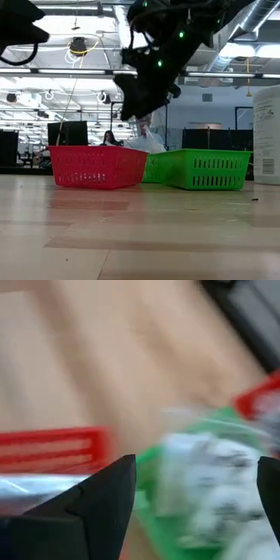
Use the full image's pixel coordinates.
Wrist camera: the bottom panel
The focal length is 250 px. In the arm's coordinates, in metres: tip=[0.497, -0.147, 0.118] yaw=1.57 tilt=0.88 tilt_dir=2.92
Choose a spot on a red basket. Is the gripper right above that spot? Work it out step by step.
Red basket: at (9, 463)
Going straight down, the gripper lands at: (154, 505)
Error right in the image: about -0.107 m
Error up in the image: about 0.024 m
Image right, in the arm's axes = (cos(yaw), sin(yaw)) = (cos(1.57), sin(1.57)) = (0.001, 1.000)
Image up, in the arm's axes = (-sin(yaw), cos(yaw)) = (-1.000, 0.001)
Move = error right * image right + error up * image up = -0.107 * (0.001, 1.000) + 0.024 * (-1.000, 0.001) = (-0.024, -0.107) m
Target = tip + move = (0.497, -0.147) + (-0.024, -0.107) = (0.473, -0.254) m
Length of the move = sqrt((-0.024)^2 + (-0.107)^2) = 0.110 m
Lined up (within 0.02 m)? 0.110 >= 0.02, so no
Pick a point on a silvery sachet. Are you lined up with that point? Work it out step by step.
Silvery sachet: at (22, 489)
Going straight down, the gripper lands at: (154, 505)
Error right in the image: about -0.099 m
Error up in the image: about 0.009 m
Image right, in the arm's axes = (cos(yaw), sin(yaw)) = (cos(1.57), sin(1.57)) = (0.001, 1.000)
Image up, in the arm's axes = (-sin(yaw), cos(yaw)) = (-1.000, 0.001)
Move = error right * image right + error up * image up = -0.099 * (0.001, 1.000) + 0.009 * (-1.000, 0.001) = (-0.009, -0.099) m
Target = tip + move = (0.497, -0.147) + (-0.009, -0.099) = (0.488, -0.246) m
Length of the move = sqrt((-0.009)^2 + (-0.099)^2) = 0.099 m
Lined up (within 0.02 m)? 0.099 >= 0.02, so no
